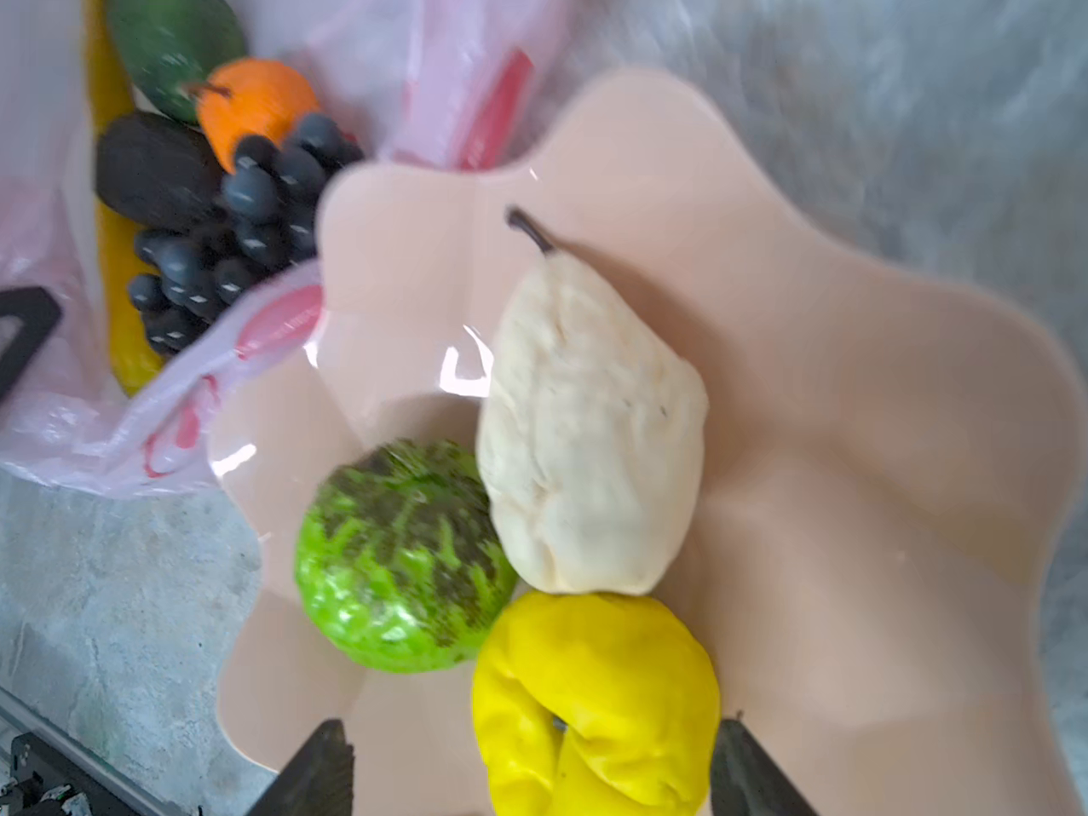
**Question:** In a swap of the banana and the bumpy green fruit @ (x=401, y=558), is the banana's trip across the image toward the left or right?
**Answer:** Right.

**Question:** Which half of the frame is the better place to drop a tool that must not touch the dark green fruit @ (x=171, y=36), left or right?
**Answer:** Right.

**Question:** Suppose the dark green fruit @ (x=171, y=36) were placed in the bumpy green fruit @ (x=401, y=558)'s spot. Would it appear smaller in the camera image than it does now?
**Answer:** No.

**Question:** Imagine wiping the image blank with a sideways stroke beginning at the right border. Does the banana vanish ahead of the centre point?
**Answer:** No.

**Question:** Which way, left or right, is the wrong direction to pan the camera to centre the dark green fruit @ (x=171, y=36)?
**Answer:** Right.

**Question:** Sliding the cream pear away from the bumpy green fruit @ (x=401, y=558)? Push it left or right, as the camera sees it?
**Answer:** Right.

